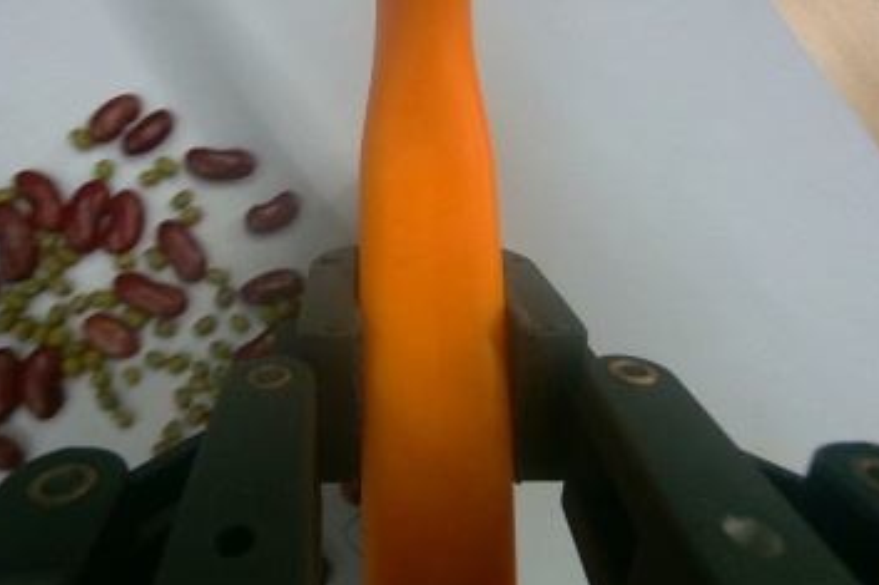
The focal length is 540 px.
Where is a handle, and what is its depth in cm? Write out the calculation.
Location: (429, 187)
Edge pixels: (361, 301), (503, 297)
Size in the image = √((503 - 361)² + (301 - 297)²) = 142 px
Real size ≈ 2.1 cm
Distance from the camera = focal length · real size / size in the image = 540 · 2.1 / 142 = 8.0 cm
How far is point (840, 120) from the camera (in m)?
0.210
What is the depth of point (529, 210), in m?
0.162
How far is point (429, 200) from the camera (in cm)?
7.8
